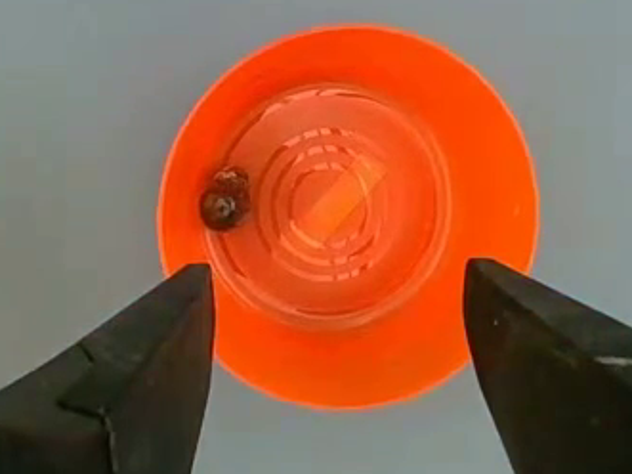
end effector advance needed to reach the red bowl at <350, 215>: 117 mm
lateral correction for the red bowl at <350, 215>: Right: 16 mm
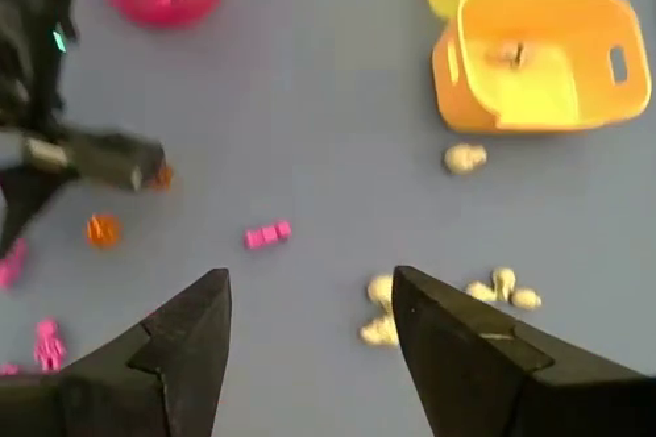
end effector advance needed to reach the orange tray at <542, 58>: 317 mm
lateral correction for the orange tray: Right: 237 mm
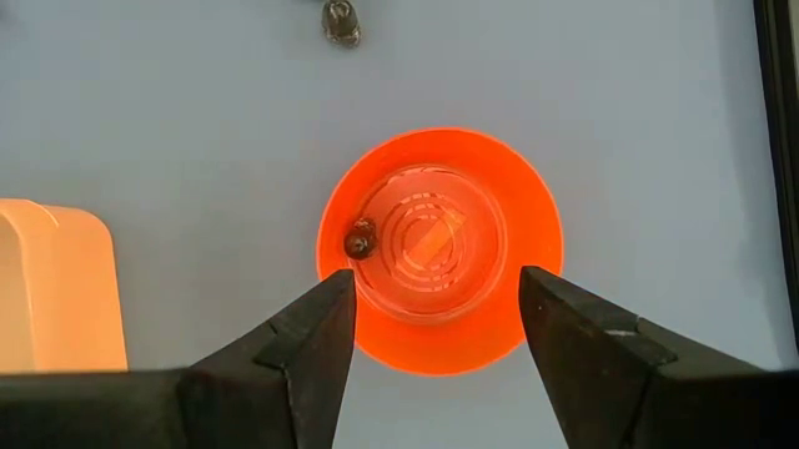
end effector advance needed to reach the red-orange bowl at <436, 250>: 116 mm
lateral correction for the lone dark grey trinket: Left: 40 mm
